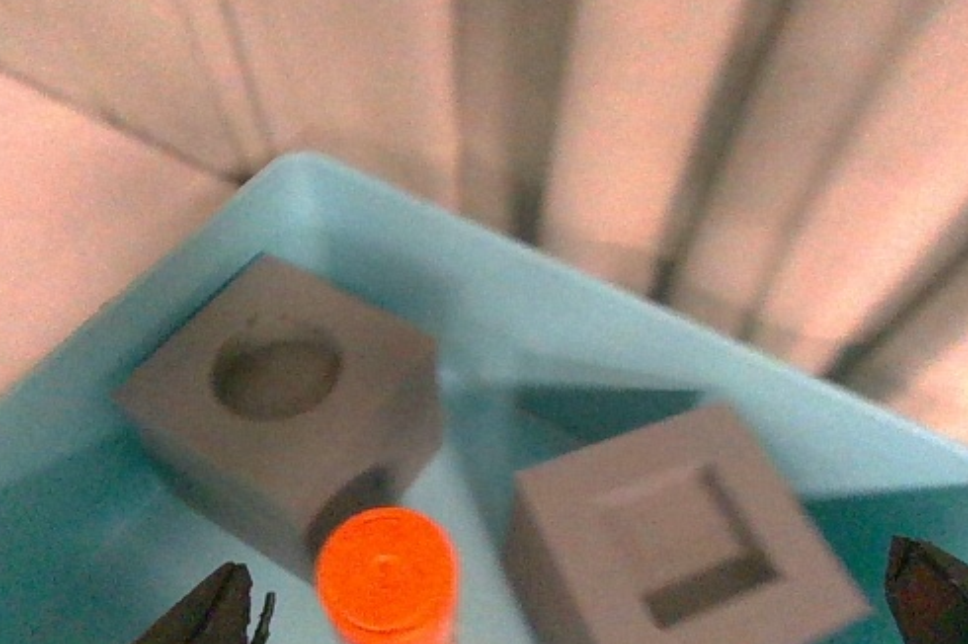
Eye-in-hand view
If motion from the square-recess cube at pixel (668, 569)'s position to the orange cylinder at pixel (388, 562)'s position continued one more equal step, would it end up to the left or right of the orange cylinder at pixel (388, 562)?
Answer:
left
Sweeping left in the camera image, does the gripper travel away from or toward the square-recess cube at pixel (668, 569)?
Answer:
away from
